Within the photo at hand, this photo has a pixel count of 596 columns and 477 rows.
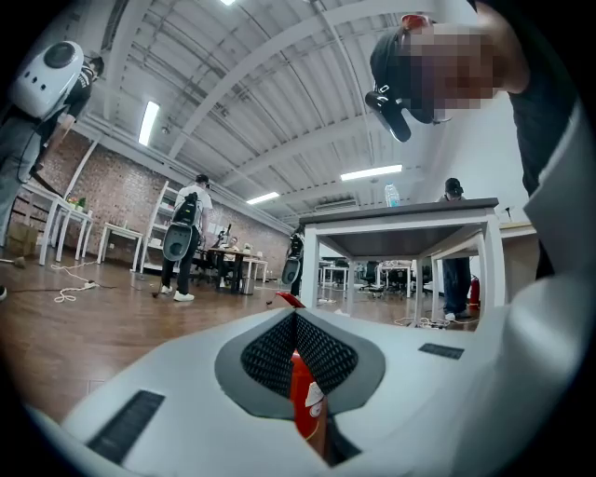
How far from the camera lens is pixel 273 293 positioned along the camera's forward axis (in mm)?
2961

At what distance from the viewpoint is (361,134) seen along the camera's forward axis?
2183 mm

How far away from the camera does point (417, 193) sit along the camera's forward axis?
3.574 metres

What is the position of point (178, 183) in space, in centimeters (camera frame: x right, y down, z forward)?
(-319.7, -143.7, 301.9)

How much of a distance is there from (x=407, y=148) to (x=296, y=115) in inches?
93.03

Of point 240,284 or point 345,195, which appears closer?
point 240,284

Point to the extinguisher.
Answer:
(303,400)

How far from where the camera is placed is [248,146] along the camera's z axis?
2725 millimetres

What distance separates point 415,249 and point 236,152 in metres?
3.685

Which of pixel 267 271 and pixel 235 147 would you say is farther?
pixel 267 271

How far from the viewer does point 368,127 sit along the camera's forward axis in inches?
69.60

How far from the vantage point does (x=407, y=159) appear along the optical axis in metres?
2.500

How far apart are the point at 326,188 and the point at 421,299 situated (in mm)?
3521

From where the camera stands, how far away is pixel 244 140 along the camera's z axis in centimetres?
254.1

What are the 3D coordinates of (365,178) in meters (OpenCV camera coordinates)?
(1.789, -1.490, 3.272)

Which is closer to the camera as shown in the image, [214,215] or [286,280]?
[286,280]

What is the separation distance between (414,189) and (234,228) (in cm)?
597.0

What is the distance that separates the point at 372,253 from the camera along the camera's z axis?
1213 millimetres
